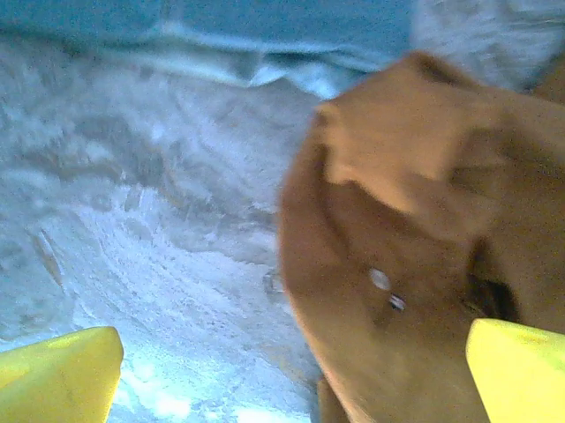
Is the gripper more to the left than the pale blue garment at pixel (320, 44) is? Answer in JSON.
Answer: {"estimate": true}
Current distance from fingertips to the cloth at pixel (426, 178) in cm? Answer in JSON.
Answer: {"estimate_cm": 12.4}
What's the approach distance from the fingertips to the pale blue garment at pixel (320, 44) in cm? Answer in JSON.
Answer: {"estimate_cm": 23.4}
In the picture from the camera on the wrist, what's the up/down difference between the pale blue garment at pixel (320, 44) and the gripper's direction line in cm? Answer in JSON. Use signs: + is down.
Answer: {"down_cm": -7.4}
